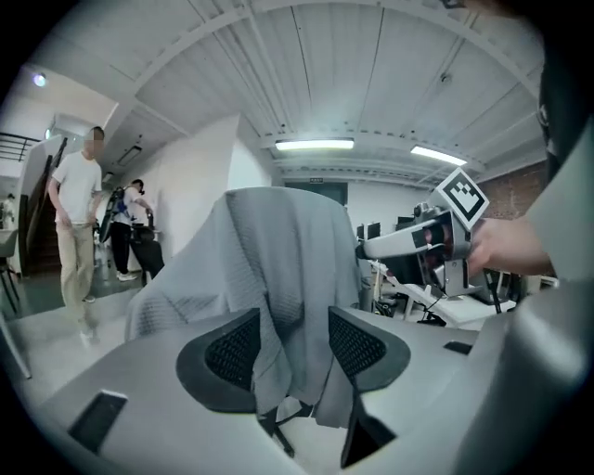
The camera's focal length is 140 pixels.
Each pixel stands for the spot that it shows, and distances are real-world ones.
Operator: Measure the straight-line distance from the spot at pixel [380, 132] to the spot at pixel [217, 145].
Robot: 2.69 m
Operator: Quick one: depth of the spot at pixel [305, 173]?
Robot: 3.73 m
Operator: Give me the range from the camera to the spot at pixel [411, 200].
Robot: 3.47 m
